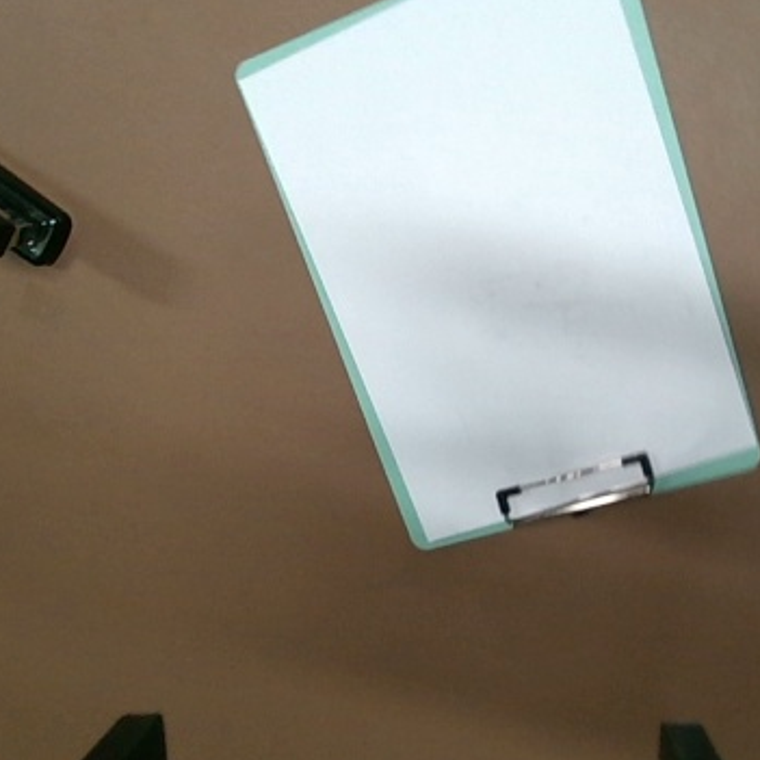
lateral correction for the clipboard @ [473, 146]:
Right 0.5 inches
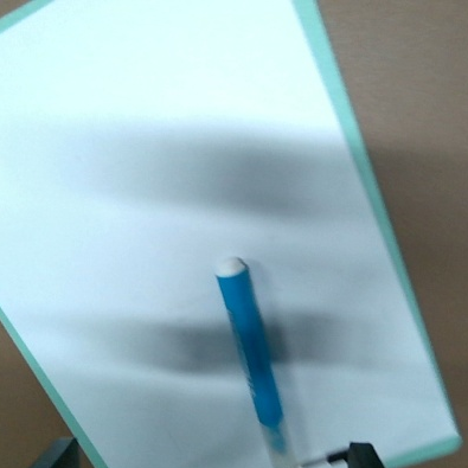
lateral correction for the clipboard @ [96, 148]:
Left 2.5 inches
